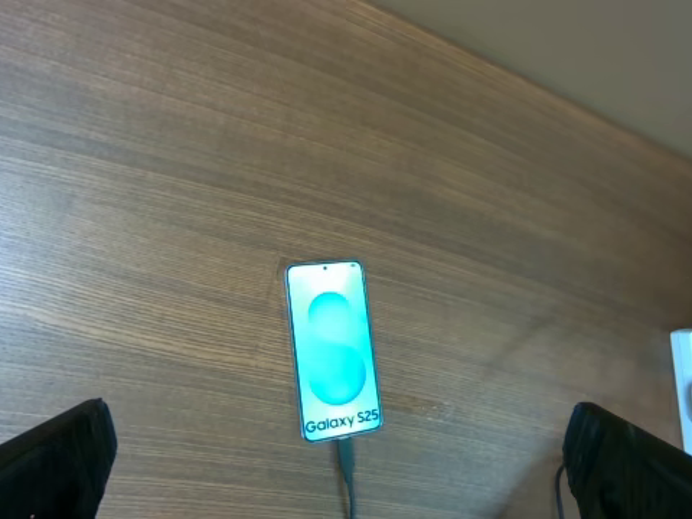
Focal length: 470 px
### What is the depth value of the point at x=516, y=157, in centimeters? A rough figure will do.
About 51 cm from the camera.

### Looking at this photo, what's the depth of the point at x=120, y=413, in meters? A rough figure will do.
About 0.34 m from the camera.

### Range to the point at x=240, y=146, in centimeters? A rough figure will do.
About 40 cm from the camera.

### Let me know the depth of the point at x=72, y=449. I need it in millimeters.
The point at x=72, y=449 sits about 80 mm away.

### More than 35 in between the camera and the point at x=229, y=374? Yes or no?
No

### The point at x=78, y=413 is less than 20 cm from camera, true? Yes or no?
Yes

